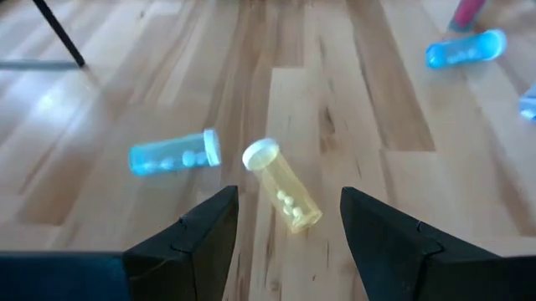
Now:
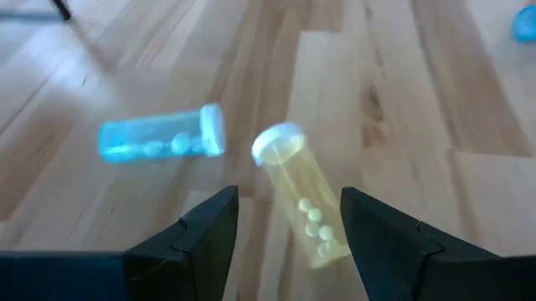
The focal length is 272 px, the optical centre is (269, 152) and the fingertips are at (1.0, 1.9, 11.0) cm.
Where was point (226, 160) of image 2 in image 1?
[222, 167]
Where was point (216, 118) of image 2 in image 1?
[214, 139]
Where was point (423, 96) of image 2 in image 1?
[363, 113]
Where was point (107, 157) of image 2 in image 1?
[135, 172]
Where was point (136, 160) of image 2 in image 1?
[157, 173]
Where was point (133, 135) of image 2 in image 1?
[154, 154]
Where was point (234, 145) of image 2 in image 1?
[227, 156]
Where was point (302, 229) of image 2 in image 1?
[281, 209]
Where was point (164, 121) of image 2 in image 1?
[176, 143]
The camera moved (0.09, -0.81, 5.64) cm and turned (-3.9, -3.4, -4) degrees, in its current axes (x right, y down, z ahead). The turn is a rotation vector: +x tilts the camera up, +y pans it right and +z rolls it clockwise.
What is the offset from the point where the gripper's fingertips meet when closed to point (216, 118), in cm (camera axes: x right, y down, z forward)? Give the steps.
Same point in image 1: (214, 139)
Lens distortion: small
Corrected for the turn = (214, 139) rotated by (3.9, 3.4, 4) degrees = (232, 117)
Disparity in x = 232 − 216 = 16 px
Pixels from centre = 232 − 269 = -37 px
Depth = (focal length × move right − pixels from centre × move ahead) / disparity = (272 × 0.09 − (-37) × 5.64) / 16 = (24.48 − (-208.68)) / 16 = 233.16 / 16 = 14.6 cm
Right of the camera = (x − centre x) × depth / focal length = (216 − 269) × 14.6 / 272 = -2.8 cm
Down from the camera = (y − centre y) × depth / focal length = (118 − 152) × 14.6 / 272 = -1.8 cm
Offset = (right, down, depth) − fingertips = (-2.8, -1.8, 14.6) − (1.0, 1.9, 11.0) = (-3.8, -3.7, 3.6) cm
Would closing now pinch that exact spot? no
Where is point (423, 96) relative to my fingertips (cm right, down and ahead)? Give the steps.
Same point in image 1: (363, 113)
Lens distortion: small
Corrected for the turn = (363, 113) rotated by (3.9, 3.4, 4) degrees = (386, 100)
Disparity in x = 386 − 423 = -37 px
Pixels from centre = 386 − 269 = 117 px
Depth = (focal length × move right − pixels from centre × move ahead) / disparity = (272 × 0.09 − 117 × 5.64) / (-37) = (24.48 − 659.88) / (-37) = -635.4 / (-37) = 17.2 cm
Right of the camera = (x − centre x) × depth / focal length = (423 − 269) × 17.2 / 272 = 9.7 cm
Down from the camera = (y − centre y) × depth / focal length = (96 − 152) × 17.2 / 272 = -3.5 cm
Offset = (right, down, depth) − fingertips = (9.7, -3.5, 17.2) − (1.0, 1.9, 11.0) = (8.7, -5.4, 6.2) cm
Would closing now pinch that exact spot? no
